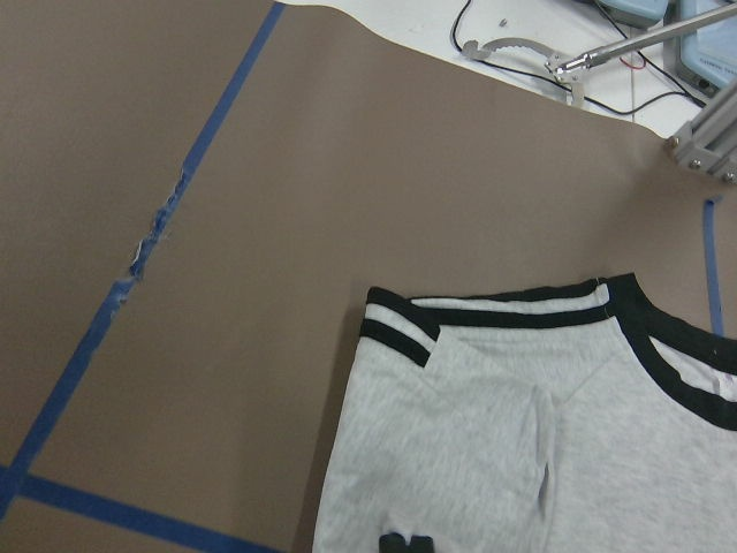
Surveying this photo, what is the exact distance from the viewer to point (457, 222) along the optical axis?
1.286 ft

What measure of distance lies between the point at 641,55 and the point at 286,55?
21.32 inches

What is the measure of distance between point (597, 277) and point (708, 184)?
16.7cm

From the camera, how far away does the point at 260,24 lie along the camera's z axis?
44.5 centimetres

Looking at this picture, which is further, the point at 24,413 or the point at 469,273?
the point at 469,273

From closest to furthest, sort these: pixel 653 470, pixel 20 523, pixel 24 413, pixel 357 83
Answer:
pixel 20 523 → pixel 24 413 → pixel 653 470 → pixel 357 83

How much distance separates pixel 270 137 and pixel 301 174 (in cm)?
3.9

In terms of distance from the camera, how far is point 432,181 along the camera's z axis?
0.41 metres

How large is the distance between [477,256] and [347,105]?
0.520 feet

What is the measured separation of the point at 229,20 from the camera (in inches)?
17.31

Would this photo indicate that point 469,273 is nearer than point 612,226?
Yes

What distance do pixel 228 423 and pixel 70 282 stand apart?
0.409ft

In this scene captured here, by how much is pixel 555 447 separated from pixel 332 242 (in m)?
0.19

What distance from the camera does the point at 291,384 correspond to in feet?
1.02

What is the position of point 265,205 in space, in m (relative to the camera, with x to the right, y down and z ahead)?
(-0.070, -0.050, 0.364)

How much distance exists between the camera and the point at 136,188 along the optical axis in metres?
0.35

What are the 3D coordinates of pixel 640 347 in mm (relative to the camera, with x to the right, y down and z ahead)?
(188, 47, 370)

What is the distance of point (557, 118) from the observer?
18.45 inches

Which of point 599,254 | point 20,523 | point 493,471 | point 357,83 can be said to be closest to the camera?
point 20,523

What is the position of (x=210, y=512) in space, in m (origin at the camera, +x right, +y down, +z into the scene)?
(-0.080, 0.118, 0.271)

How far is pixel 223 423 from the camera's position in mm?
292

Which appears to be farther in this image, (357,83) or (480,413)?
(357,83)

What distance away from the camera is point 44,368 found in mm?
287
